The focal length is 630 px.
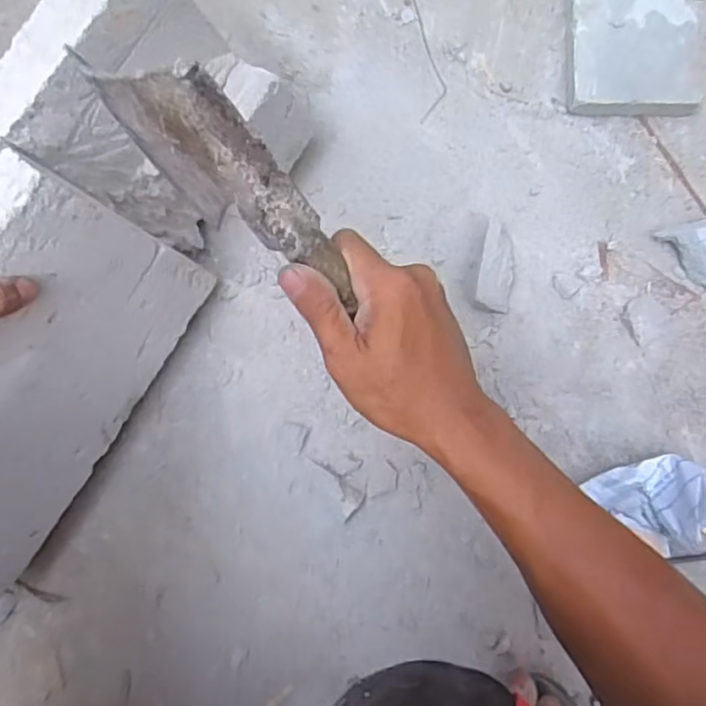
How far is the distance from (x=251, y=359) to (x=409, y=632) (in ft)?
0.922

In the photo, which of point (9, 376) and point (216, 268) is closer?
point (9, 376)

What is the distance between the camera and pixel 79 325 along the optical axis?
1.518 feet

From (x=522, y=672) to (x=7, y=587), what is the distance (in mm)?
440

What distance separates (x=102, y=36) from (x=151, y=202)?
138 millimetres

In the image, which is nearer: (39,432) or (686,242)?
(39,432)

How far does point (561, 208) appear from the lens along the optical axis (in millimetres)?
579

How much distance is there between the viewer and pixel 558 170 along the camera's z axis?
581mm

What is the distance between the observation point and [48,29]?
0.407m

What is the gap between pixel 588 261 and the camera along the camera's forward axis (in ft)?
1.871

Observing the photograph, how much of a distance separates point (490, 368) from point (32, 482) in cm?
39.0

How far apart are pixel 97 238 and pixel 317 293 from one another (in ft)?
0.631

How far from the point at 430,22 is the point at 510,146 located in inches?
5.87

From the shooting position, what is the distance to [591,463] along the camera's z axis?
55.7 cm

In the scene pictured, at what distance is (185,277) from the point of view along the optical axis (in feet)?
1.710

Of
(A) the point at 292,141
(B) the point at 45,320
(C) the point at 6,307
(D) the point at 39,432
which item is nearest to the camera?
(C) the point at 6,307

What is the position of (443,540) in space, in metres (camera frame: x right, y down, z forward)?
(0.082, 0.168, 0.569)

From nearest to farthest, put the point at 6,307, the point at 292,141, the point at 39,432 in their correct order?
the point at 6,307 < the point at 39,432 < the point at 292,141

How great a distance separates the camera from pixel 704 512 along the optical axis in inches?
19.31

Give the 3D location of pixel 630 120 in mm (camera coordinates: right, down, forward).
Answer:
(266, -223, 575)

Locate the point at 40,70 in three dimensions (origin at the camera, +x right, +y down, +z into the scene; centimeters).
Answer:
(-20.0, -18.1, 40.2)

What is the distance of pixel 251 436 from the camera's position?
58.3 cm

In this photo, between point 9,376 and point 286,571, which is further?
point 286,571
